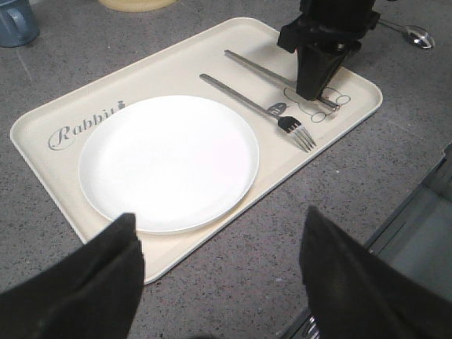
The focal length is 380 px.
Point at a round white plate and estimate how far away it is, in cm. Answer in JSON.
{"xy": [172, 160], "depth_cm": 41.1}
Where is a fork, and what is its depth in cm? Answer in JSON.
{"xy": [290, 125], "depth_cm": 42.5}
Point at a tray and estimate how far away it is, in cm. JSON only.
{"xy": [49, 135], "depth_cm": 44.3}
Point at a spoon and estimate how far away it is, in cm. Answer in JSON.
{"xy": [417, 36], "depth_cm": 55.9}
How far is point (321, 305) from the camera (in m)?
0.100
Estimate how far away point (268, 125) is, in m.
0.447
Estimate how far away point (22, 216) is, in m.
0.372
